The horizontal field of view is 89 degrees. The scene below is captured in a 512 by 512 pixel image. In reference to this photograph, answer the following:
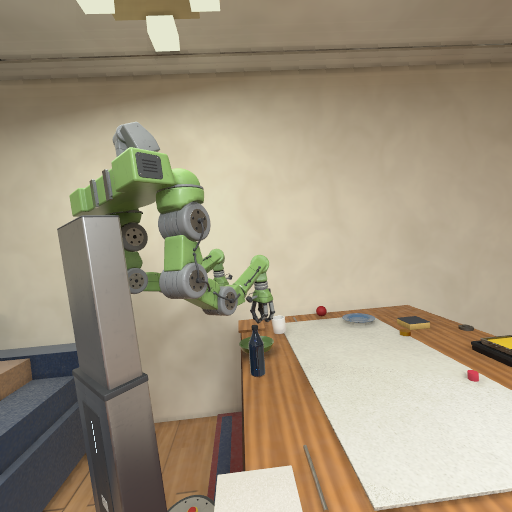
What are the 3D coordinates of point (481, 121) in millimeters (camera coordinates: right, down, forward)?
(1851, -1104, 2140)

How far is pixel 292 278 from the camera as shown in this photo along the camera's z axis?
6.865 ft

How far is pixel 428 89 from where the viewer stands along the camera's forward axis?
2100 millimetres

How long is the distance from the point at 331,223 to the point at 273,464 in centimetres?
171.7

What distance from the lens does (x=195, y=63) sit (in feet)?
6.152

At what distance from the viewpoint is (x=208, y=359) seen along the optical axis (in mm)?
2076

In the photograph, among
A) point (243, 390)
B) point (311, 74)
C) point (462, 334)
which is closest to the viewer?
point (243, 390)

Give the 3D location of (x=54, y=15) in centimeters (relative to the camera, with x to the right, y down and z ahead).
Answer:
(-109.9, -131.2, 142.3)

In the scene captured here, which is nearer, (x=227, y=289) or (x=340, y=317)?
(x=227, y=289)

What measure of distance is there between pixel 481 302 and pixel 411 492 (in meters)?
2.263

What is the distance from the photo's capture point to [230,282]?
6.764ft

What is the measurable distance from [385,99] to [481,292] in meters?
1.788

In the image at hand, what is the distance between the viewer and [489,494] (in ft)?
1.869

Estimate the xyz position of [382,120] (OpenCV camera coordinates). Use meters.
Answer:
(1.012, -1.084, 2.087)

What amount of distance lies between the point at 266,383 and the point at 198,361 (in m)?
1.143

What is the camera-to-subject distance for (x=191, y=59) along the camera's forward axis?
1832 mm

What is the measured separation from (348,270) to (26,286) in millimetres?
2488

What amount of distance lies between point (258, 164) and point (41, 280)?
1.871m

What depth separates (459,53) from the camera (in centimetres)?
198.6

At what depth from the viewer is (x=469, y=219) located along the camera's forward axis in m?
2.168

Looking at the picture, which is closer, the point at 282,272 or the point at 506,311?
the point at 282,272

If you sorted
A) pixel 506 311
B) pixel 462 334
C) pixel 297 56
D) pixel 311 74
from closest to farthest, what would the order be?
pixel 462 334 < pixel 297 56 < pixel 311 74 < pixel 506 311

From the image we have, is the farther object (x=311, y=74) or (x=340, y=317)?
(x=311, y=74)
